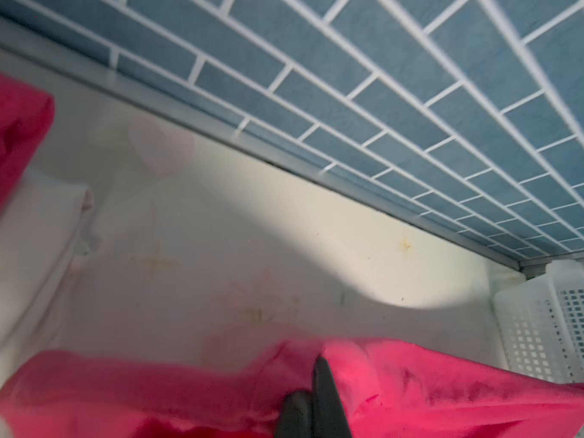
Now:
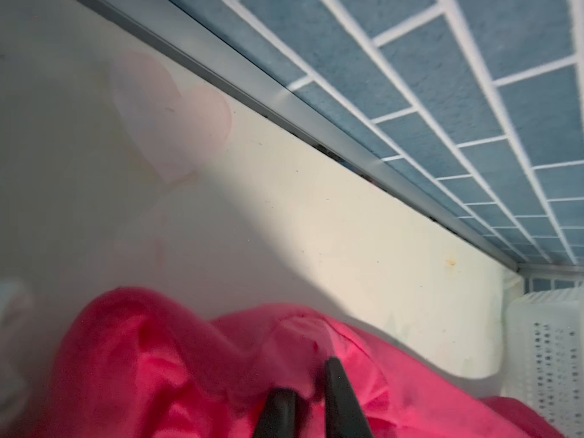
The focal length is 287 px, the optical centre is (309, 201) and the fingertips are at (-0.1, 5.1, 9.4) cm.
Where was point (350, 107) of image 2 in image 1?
[280, 133]
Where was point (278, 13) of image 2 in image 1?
[215, 85]
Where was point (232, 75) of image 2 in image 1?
[201, 125]
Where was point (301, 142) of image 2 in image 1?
[253, 159]
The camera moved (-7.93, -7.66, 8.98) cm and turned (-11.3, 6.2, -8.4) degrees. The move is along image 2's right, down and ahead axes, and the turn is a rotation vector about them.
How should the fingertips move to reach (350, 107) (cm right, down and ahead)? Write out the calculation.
In image 1: (280, 133)
Lens distortion: small
Without the rotation = (280, 133) rotated by (11.3, -6.2, 8.4) degrees = (261, 62)
Parallax in x = 261 - 350 = -89 px
Pixels from centre = 261 - 309 = -48 px
Depth = (focal length * move right - pixels from centre * move ahead) / parallax = (287 * (-7.93) - (-48) * 8.98) / (-89) = (-2275.91 - (-431.04)) / (-89) = -1844.87 / (-89) = 20.7 cm
Right of the camera ~ 3.0 cm
Down from the camera ~ -6.4 cm
From the fingertips = (right, down, depth) - fingertips = (3.0, -6.4, 20.7) - (-0.1, 5.1, 9.4) = (3.1, -11.5, 11.3) cm
Between the fingers? no
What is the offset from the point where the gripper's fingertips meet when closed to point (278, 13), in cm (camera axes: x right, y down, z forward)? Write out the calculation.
In image 1: (215, 85)
Lens distortion: small
Without the rotation = (215, 85) rotated by (11.3, -6.2, 8.4) degrees = (192, -12)
Parallax in x = 192 - 278 = -86 px
Pixels from centre = 192 - 309 = -117 px
Depth = (focal length * move right - pixels from centre * move ahead) / parallax = (287 * (-7.93) - (-117) * 8.98) / (-86) = (-2275.91 - (-1050.66)) / (-86) = -1225.25 / (-86) = 14.2 cm
Right of the camera ~ -1.6 cm
Down from the camera ~ -8.7 cm
From the fingertips = (right, down, depth) - fingertips = (-1.6, -8.7, 14.2) - (-0.1, 5.1, 9.4) = (-1.5, -13.8, 4.8) cm
Between the fingers? no
